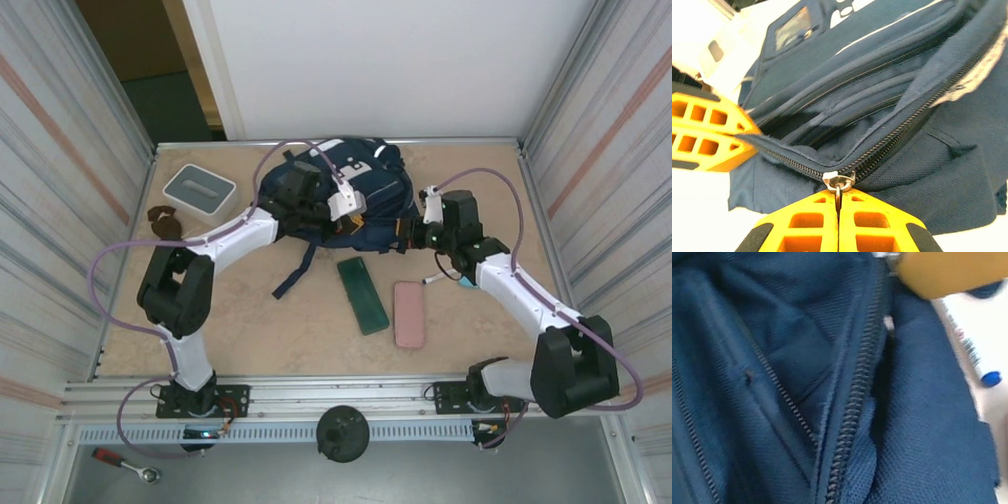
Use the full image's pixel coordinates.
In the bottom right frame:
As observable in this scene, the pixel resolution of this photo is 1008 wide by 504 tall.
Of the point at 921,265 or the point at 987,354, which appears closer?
the point at 921,265

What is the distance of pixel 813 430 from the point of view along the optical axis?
0.129 m

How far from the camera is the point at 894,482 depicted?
0.102 m

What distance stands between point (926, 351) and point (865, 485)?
4.4cm

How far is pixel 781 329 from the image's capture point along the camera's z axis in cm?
15.1

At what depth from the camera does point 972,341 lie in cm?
30.7

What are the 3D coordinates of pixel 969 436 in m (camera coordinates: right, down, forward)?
(0.037, 0.017, 0.116)

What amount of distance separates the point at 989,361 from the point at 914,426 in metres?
0.206

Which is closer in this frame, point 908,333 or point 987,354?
point 908,333

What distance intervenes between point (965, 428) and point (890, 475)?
2.9 cm

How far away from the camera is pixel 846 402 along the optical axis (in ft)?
0.306

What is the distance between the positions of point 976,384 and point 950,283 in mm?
202

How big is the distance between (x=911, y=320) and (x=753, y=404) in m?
0.059

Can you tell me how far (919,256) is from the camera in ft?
0.343

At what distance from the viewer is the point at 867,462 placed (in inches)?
4.15

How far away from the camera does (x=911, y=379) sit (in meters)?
0.116

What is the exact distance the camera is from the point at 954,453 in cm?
11.0

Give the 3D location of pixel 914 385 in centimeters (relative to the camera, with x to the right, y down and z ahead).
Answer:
(2.1, 0.2, 11.5)

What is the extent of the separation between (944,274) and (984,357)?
8.14 inches

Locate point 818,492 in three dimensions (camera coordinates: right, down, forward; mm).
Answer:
(-5, 25, 87)
